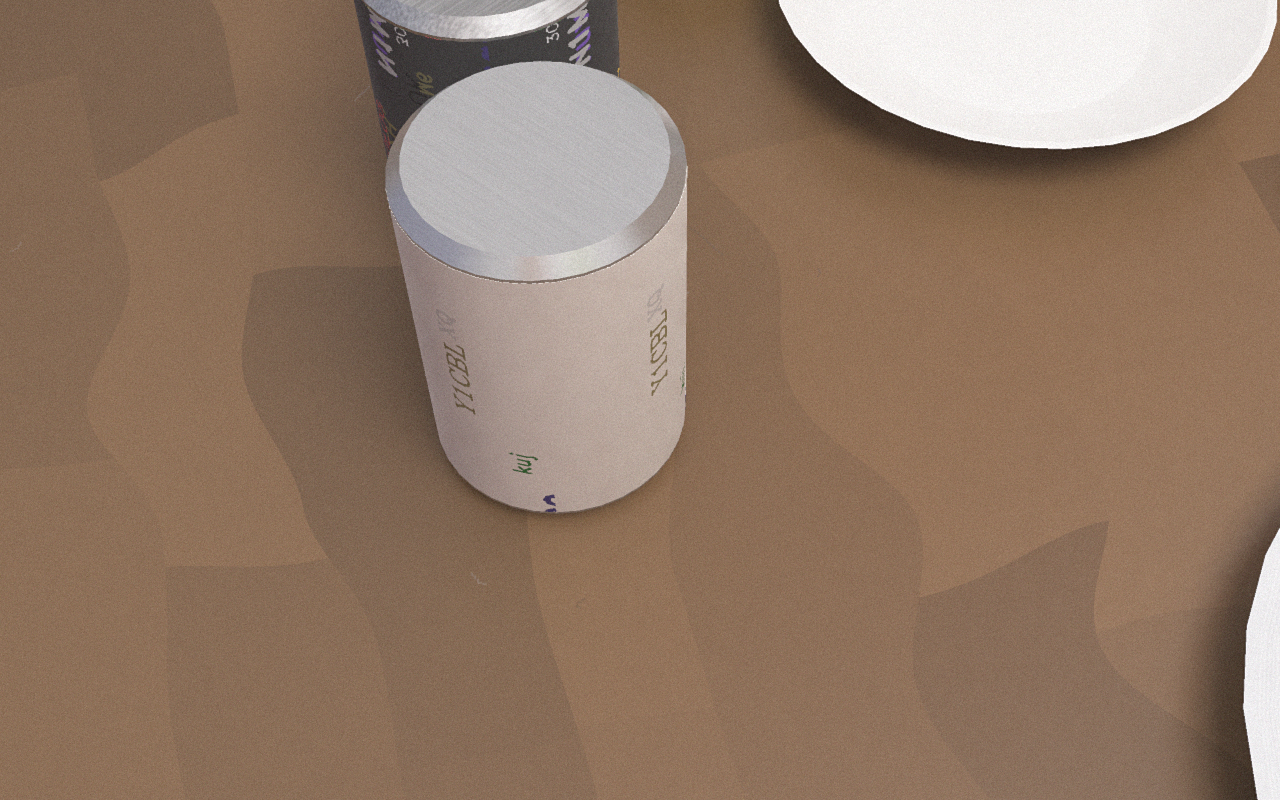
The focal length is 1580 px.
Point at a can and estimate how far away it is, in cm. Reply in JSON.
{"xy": [547, 280], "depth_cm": 36.6}
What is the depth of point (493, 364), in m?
0.39
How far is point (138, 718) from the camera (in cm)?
41.8
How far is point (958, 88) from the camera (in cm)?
54.6
